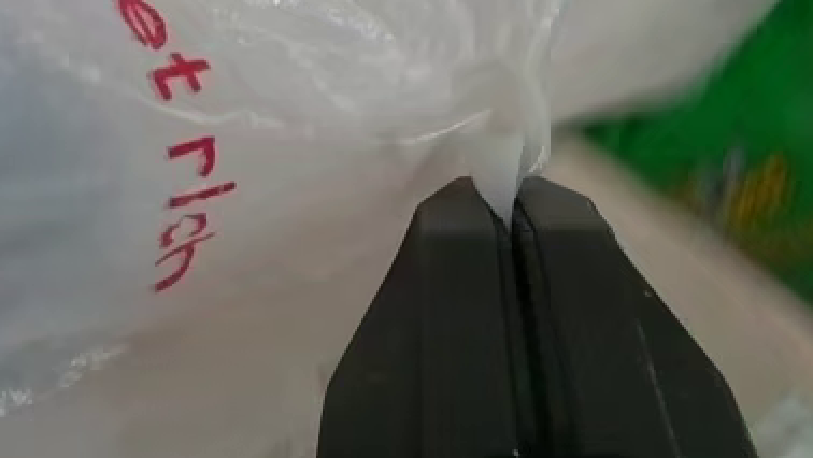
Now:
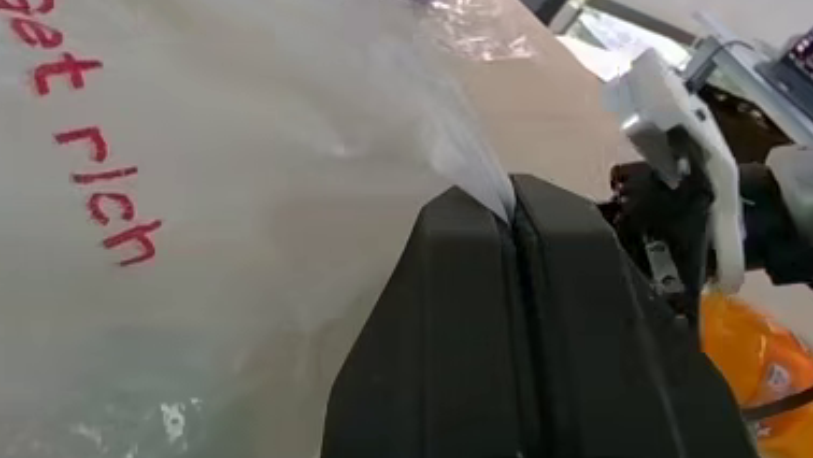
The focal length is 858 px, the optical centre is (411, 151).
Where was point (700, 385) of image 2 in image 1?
on the gripper
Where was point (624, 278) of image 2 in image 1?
on the gripper
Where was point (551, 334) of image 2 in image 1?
on the gripper
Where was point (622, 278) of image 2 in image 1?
on the gripper
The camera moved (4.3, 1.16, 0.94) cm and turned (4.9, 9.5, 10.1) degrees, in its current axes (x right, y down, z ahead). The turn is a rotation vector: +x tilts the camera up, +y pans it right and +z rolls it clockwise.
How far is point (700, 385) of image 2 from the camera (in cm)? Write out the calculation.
In image 1: it moves with the camera, so can't triangulate
Depth: about 6.7 cm
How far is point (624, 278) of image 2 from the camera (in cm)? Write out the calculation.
In image 1: it moves with the camera, so can't triangulate
Depth: about 7.5 cm
